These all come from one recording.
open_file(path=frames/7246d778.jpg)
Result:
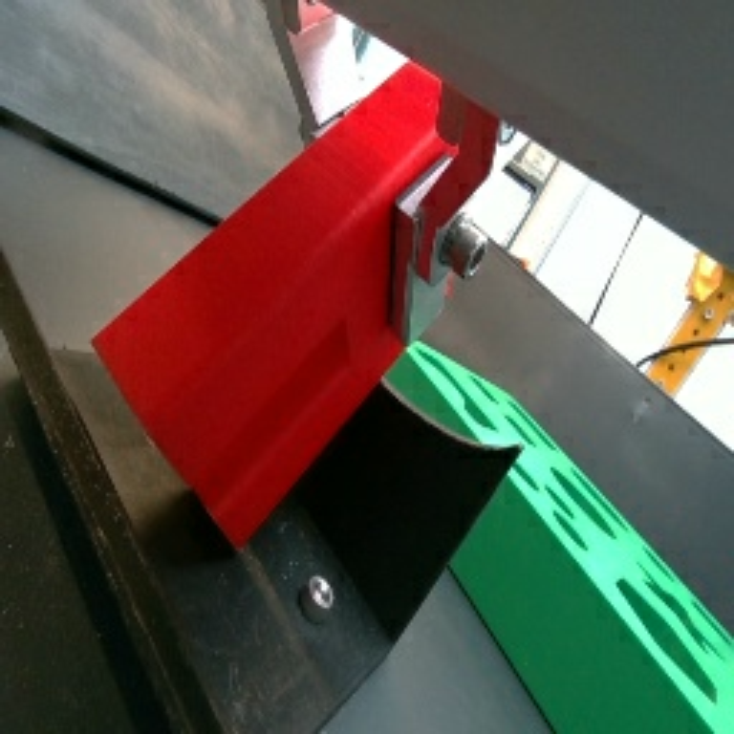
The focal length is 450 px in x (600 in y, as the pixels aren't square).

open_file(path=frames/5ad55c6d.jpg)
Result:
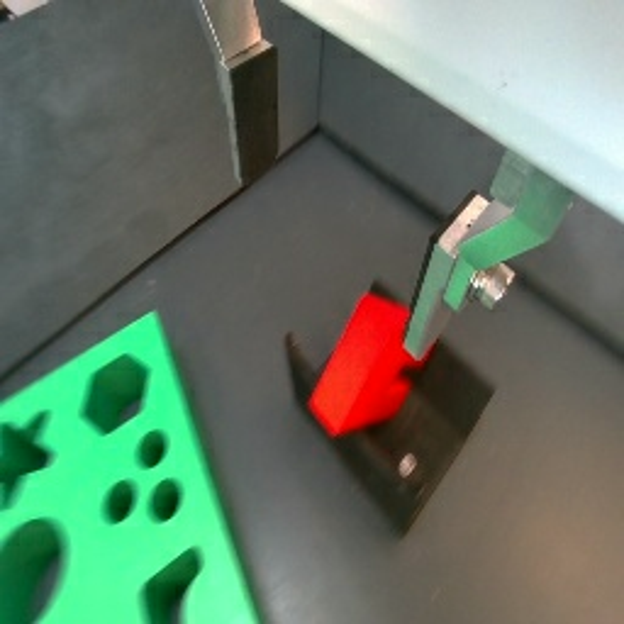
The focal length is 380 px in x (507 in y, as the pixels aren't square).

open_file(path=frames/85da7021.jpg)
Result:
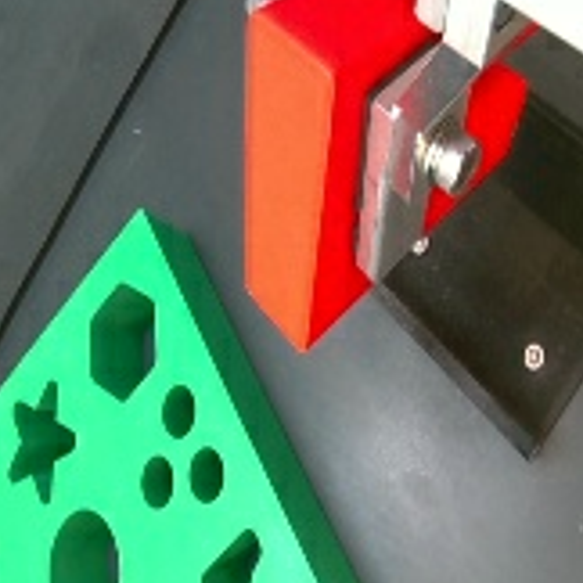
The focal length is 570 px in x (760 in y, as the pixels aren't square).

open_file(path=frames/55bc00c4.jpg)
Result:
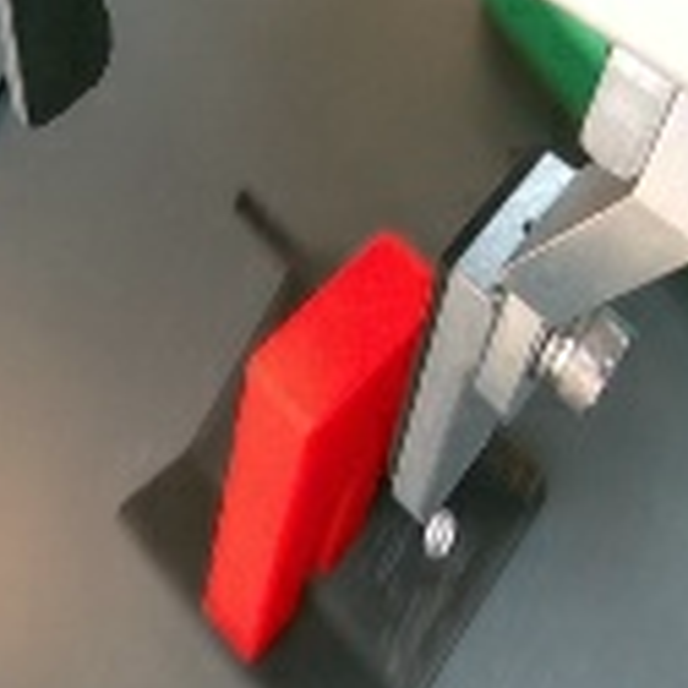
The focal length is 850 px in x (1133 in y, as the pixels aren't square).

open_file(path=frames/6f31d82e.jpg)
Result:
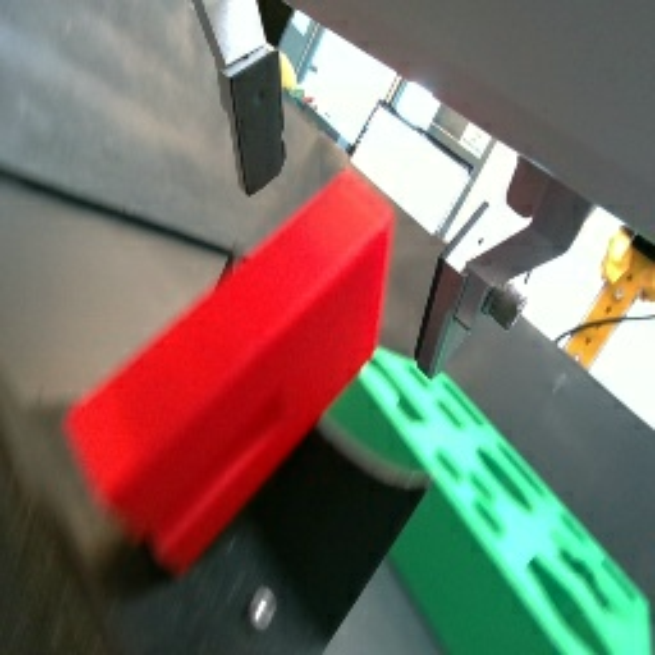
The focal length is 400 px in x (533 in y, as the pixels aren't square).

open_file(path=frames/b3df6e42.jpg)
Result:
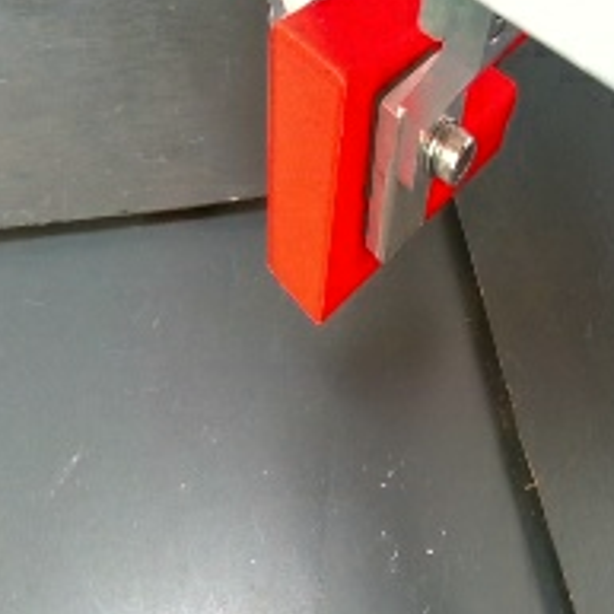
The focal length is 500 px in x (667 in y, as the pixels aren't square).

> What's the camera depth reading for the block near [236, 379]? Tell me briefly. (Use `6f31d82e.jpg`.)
It's about 10.7 centimetres away.
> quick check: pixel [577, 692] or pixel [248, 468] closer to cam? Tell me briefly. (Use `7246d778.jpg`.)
It looks like pixel [248, 468] is nearer.
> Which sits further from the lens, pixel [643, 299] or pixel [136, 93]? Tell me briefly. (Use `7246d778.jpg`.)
It's pixel [643, 299].
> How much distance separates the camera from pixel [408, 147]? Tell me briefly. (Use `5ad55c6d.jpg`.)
That's 43.4 centimetres.
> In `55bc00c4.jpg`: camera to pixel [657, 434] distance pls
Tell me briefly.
32.3 centimetres or so.
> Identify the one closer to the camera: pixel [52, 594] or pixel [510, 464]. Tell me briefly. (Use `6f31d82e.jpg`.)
Pixel [52, 594], I think.
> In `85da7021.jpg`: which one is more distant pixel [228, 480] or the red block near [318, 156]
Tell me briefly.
Looks like pixel [228, 480].
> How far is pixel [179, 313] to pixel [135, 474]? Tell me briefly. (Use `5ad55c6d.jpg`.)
15.3 centimetres or so.
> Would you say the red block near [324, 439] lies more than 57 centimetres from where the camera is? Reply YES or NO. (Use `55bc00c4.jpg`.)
NO.
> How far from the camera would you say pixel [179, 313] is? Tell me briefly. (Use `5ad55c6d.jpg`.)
Pixel [179, 313] sits about 39.0 centimetres away.
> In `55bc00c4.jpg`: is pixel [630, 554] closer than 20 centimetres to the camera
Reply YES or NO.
NO.
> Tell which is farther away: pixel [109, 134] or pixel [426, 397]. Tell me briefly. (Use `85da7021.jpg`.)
Pixel [109, 134] is further.
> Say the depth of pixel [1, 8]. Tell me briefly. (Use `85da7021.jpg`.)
It's roughly 38.4 centimetres from the lens.
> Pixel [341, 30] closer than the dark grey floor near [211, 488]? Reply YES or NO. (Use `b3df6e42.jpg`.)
YES.
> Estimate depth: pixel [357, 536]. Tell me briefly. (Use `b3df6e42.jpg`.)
About 18.5 centimetres from the camera.
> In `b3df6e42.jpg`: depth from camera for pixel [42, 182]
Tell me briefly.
Its depth is about 23.6 centimetres.
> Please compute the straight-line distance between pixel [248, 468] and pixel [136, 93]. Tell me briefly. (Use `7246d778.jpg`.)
Approximately 29.2 centimetres.
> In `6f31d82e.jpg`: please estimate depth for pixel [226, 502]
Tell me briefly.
13.9 centimetres, roughly.
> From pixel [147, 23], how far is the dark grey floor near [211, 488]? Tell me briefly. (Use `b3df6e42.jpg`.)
15.6 centimetres
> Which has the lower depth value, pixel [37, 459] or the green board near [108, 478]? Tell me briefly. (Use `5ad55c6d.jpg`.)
Looks like the green board near [108, 478].
